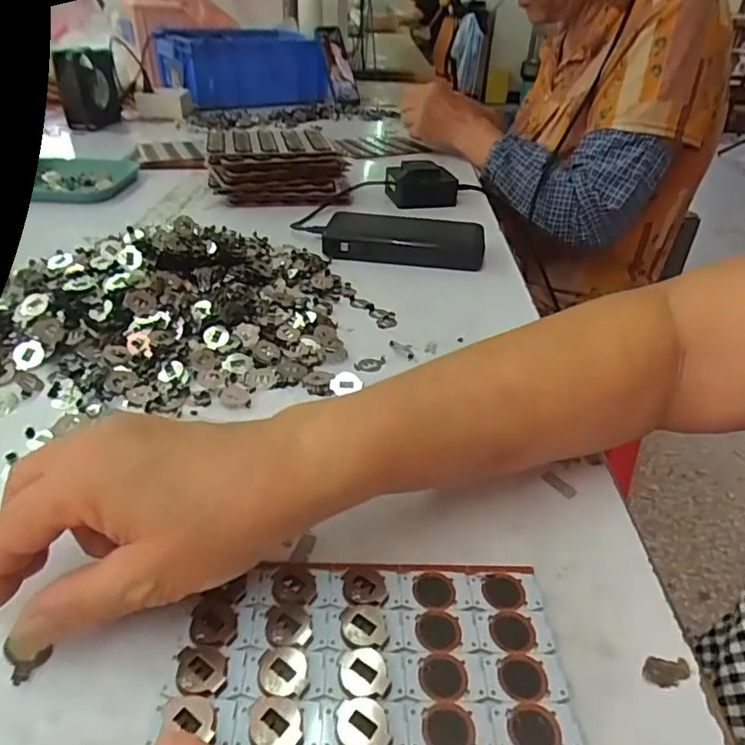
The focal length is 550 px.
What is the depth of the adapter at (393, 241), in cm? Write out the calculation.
Edge pixels: (322, 234), (484, 248)
True span ≈ 16.3 cm
Span in the image = sqrt((484 - 322)^2 + (248 - 234)^2) = 163 px
Depth = focal length * true span / span in the image = 550 * 16.3 / 163 = 55.0 cm
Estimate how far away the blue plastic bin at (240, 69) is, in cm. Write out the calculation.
Edge pixels: (158, 70), (326, 68)
True span ≈ 34.0 cm
Span in the image = sqrt((326 - 158)^2 + (70 - 68)^2) = 168 px
Depth = focal length * true span / span in the image = 550 * 34.0 / 168 = 111.3 cm
